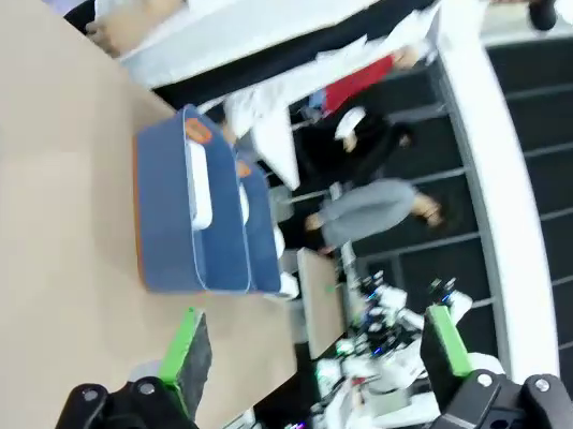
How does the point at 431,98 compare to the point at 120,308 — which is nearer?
the point at 120,308

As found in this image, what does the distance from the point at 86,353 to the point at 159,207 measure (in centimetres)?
22.5

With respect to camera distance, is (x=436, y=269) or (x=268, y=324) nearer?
(x=268, y=324)

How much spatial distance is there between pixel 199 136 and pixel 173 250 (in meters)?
0.242

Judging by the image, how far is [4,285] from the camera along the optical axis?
0.950 ft

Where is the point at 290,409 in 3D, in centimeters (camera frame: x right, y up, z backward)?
(1.4, -108.7, -198.9)

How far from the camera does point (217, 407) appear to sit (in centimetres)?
61.5

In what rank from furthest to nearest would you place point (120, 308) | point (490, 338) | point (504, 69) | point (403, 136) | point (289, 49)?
point (504, 69) → point (490, 338) → point (403, 136) → point (289, 49) → point (120, 308)

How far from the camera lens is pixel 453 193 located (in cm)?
366.8

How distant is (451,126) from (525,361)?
8.378ft

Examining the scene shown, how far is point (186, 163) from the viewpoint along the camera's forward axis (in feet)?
1.687

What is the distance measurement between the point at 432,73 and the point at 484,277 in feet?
7.413

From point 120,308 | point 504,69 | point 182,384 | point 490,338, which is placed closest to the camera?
point 182,384

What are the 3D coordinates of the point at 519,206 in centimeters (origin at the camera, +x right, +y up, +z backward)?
(232.6, 7.5, -340.6)

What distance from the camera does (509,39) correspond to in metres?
3.715

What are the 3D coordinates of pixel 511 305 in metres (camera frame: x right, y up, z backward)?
(2.171, -0.889, -3.270)

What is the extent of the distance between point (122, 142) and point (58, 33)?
0.188 m

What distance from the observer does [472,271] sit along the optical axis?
3.481m

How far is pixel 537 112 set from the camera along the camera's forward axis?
11.561 ft

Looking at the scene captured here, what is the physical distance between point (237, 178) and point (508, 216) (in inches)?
139.42

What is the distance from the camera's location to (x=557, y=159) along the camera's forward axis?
3.394 m

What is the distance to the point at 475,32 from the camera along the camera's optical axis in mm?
3578

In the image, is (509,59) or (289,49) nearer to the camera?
(289,49)
